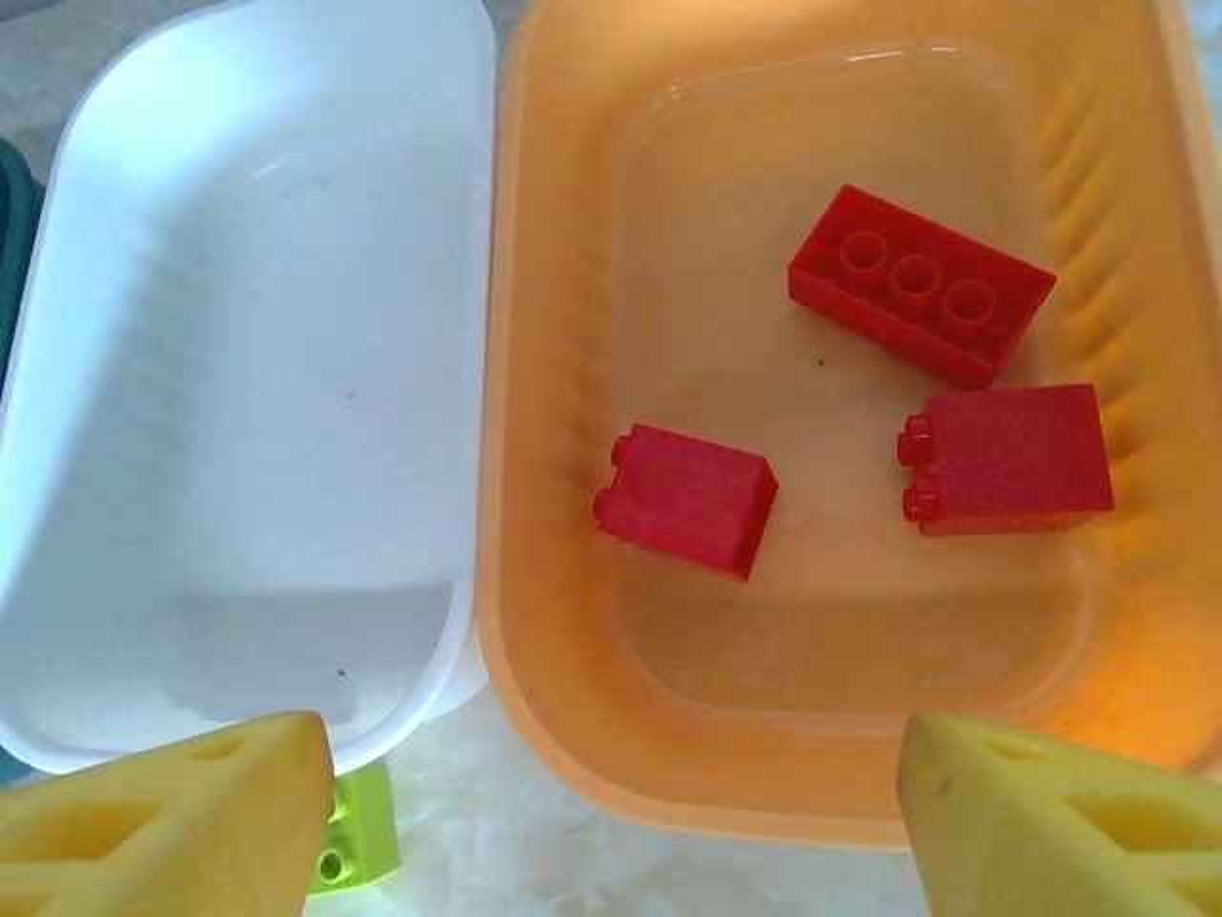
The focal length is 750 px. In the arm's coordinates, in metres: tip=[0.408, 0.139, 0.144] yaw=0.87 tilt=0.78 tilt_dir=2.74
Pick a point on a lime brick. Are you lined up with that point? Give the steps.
Lime brick: at (354, 841)
Spot straight below the gripper: (741, 715)
Offset right in the picture: about -0.112 m
Offset up in the picture: about -0.034 m
Picture right, in the arm's axes = (cos(yaw), sin(yaw)) = (cos(0.87), sin(0.87)) = (0.645, 0.764)
Picture up, in the arm's axes = (-sin(yaw), cos(yaw)) = (-0.764, 0.645)
Move = offset right * picture right + offset up * picture up = -0.112 * (0.645, 0.764) + (-0.034) * (-0.764, 0.645) = (-0.046, -0.107) m
Target = tip + move = (0.408, 0.139) + (-0.046, -0.107) = (0.362, 0.032) m
Length of the move = sqrt((-0.046)^2 + (-0.107)^2) = 0.116 m
Lined up (within 0.02 m)? 0.116 >= 0.02, so no
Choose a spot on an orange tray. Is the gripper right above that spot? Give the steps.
Orange tray: at (764, 629)
Spot straight below the gripper: (741, 715)
Offset right in the picture: about 0.008 m
Offset up in the picture: about 0.023 m
Picture right, in the arm's axes = (cos(yaw), sin(yaw)) = (cos(0.87), sin(0.87)) = (0.645, 0.764)
Picture up, in the arm's axes = (-sin(yaw), cos(yaw)) = (-0.764, 0.645)
Move = offset right * picture right + offset up * picture up = 0.008 * (0.645, 0.764) + 0.023 * (-0.764, 0.645) = (-0.012, 0.021) m
Target = tip + move = (0.408, 0.139) + (-0.012, 0.021) = (0.396, 0.160) m
Length of the move = sqrt((-0.012)^2 + 0.021^2) = 0.024 m
Lined up (within 0.02 m)? 0.024 >= 0.02, so no
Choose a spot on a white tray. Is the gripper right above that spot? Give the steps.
White tray: at (249, 381)
Spot straight below the gripper: (741, 715)
Offset right in the picture: about -0.181 m
Offset up in the picture: about 0.122 m
Picture right, in the arm's axes = (cos(yaw), sin(yaw)) = (cos(0.87), sin(0.87)) = (0.645, 0.764)
Picture up, in the arm's axes = (-sin(yaw), cos(yaw)) = (-0.764, 0.645)
Move = offset right * picture right + offset up * picture up = -0.181 * (0.645, 0.764) + 0.122 * (-0.764, 0.645) = (-0.210, -0.060) m
Target = tip + move = (0.408, 0.139) + (-0.210, -0.060) = (0.198, 0.079) m
Length of the move = sqrt((-0.210)^2 + (-0.060)^2) = 0.218 m
Lined up (within 0.02 m)? 0.218 >= 0.02, so no
